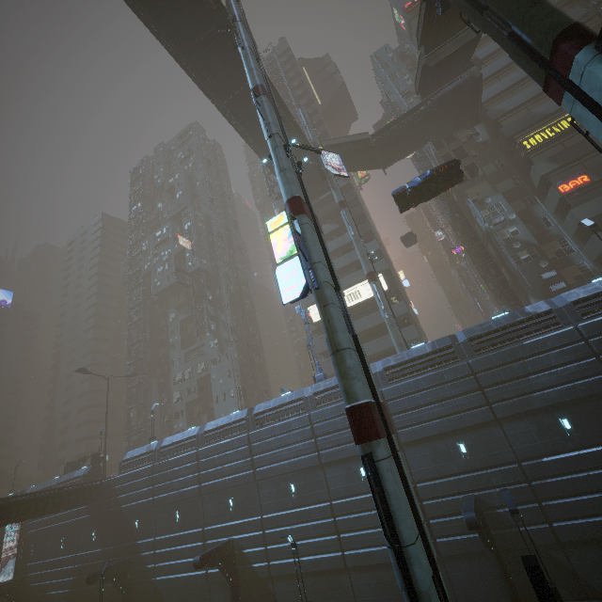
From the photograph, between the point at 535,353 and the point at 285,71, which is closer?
the point at 535,353

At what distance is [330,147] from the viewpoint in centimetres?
3731

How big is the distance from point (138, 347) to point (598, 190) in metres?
69.8

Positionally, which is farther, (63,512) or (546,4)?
(63,512)

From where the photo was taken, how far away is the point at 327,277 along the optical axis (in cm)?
1160

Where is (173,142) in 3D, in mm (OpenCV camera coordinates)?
(-32155, -39986, 75938)

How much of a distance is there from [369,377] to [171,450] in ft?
89.2

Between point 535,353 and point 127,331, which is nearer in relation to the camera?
point 535,353

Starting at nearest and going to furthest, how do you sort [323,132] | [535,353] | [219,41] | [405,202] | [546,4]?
[546,4], [535,353], [405,202], [219,41], [323,132]

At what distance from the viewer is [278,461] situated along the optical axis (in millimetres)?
23547

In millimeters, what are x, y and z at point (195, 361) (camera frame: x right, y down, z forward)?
(-17842, 10229, 50750)

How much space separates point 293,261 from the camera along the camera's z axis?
13.2 meters

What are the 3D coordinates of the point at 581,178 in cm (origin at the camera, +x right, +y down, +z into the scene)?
(2575, -1126, 2761)

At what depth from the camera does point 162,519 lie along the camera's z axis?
2744 centimetres

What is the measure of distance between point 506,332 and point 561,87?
44.4 ft

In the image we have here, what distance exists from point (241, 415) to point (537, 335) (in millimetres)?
23386

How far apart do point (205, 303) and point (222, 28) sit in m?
35.6

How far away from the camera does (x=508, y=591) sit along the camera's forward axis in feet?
49.3

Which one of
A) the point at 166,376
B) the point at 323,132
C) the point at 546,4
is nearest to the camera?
the point at 546,4

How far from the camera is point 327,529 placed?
804 inches

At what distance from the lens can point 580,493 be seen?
15344 millimetres

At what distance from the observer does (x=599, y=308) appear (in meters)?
17.5

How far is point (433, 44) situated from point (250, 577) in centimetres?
4407
